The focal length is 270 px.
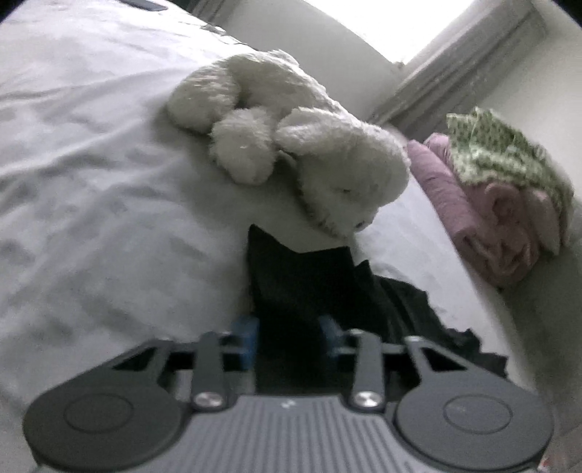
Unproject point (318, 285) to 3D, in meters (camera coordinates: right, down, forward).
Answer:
(0.023, 0.020, 0.207)

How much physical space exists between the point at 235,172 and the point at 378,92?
6.670ft

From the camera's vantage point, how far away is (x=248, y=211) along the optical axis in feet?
0.727

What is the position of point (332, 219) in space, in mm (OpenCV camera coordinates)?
(45, -40, 273)

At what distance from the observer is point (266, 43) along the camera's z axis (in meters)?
1.525

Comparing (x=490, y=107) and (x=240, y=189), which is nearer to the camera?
(x=240, y=189)

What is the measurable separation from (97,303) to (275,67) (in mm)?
305

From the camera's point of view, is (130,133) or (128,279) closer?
(128,279)

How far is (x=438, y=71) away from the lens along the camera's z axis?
4.789ft

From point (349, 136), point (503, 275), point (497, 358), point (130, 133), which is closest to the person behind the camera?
point (130, 133)

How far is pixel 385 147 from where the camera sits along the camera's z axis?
0.242 metres

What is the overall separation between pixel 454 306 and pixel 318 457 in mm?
478

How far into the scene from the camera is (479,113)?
2.552 feet

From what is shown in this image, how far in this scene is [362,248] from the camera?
31.5 cm

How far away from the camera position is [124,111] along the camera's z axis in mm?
196

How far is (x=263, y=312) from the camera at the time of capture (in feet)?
0.519

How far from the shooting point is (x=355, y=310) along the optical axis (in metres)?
0.207

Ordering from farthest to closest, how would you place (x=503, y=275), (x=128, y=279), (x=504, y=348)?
(x=503, y=275) → (x=504, y=348) → (x=128, y=279)

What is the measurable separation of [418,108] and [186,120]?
2108 millimetres

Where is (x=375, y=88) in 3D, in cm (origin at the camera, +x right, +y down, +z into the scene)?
(65.9, -127.8, 169.9)

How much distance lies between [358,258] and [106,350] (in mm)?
255

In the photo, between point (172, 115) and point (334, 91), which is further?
point (334, 91)

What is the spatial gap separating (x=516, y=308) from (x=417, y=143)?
2.742 feet
